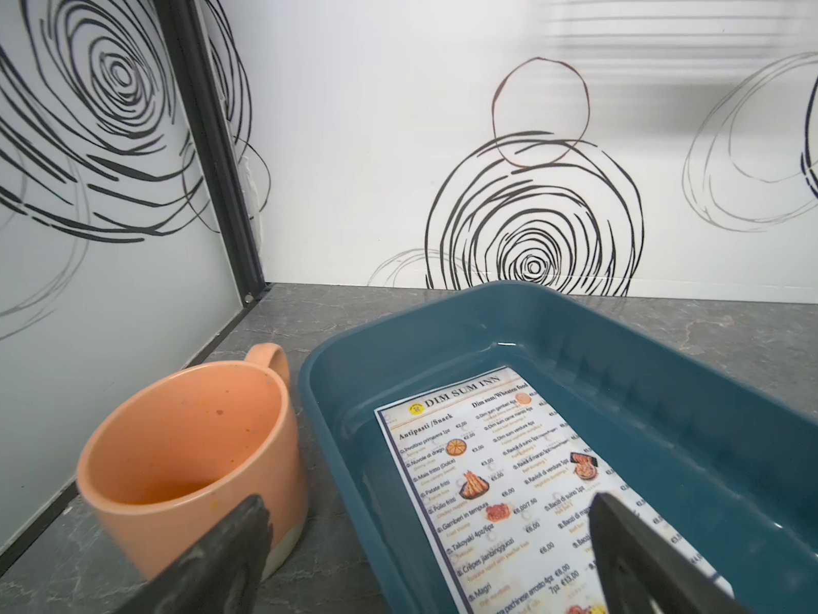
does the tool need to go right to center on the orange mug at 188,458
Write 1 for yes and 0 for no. 0
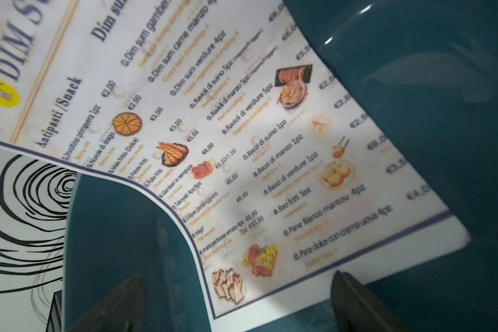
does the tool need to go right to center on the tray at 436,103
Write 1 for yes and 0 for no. 1
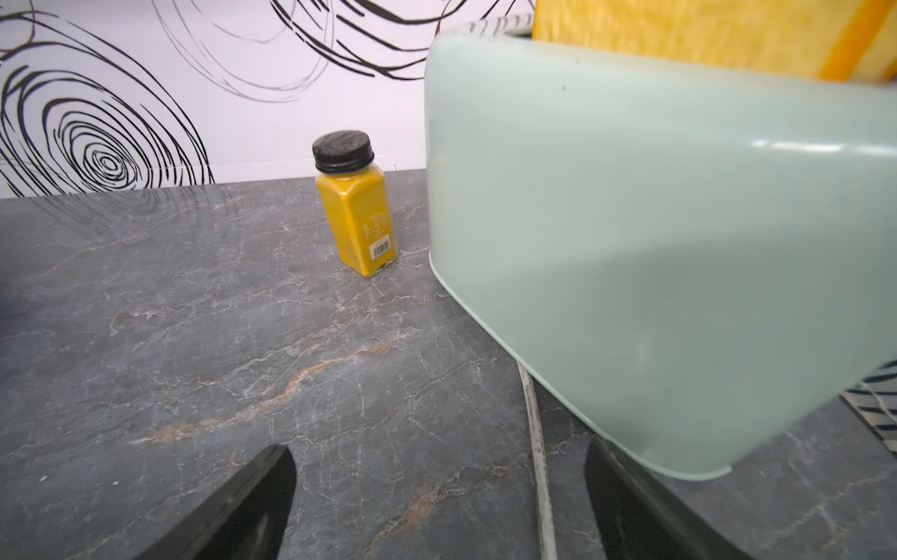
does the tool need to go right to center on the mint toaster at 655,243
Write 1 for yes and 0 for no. 1
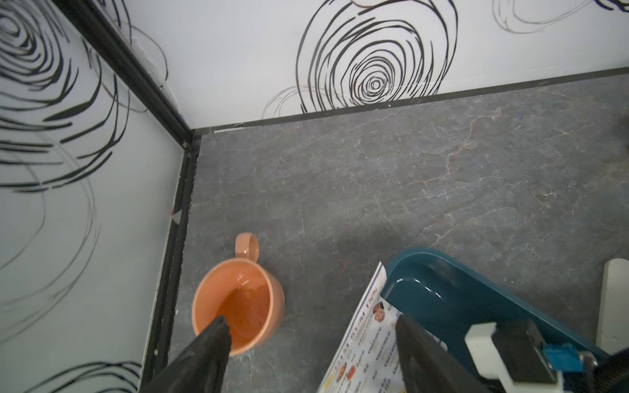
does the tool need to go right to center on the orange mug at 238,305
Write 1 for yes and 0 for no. 0
